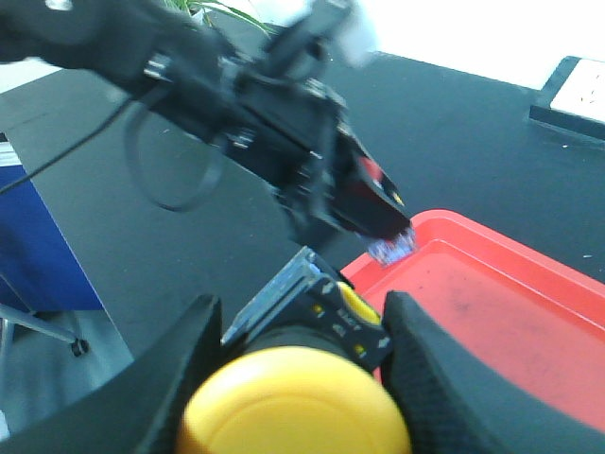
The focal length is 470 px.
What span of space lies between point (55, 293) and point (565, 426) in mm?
1736

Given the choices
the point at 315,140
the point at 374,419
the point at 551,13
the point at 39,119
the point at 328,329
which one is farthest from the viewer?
the point at 39,119

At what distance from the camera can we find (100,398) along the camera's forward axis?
74 mm

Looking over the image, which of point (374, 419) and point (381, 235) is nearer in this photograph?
point (374, 419)

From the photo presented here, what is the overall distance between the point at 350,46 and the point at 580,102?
22.33 inches

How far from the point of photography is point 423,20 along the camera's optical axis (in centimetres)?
89.7

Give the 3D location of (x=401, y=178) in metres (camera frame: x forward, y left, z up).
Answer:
(0.676, -0.141, 0.052)

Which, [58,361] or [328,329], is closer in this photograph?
[328,329]

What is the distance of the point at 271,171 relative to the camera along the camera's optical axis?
0.278m

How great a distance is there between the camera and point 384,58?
3.259 feet

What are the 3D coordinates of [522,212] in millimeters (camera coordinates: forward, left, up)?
(578, -266, 3)

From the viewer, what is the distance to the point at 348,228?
0.307 meters

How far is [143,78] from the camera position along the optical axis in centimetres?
23.8

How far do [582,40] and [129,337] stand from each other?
2.414ft

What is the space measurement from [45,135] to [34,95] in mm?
283

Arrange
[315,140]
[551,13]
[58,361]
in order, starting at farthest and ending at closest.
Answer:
[58,361] > [551,13] > [315,140]

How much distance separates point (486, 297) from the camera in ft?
1.596

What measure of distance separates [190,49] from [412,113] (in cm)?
61.9

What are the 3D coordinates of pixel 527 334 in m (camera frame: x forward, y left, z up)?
(0.446, -0.210, -0.112)

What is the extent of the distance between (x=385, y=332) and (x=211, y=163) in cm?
71.5

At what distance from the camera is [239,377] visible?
0.083 metres

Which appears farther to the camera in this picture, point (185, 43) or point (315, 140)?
point (315, 140)

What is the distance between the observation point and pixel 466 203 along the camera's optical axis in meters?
0.608
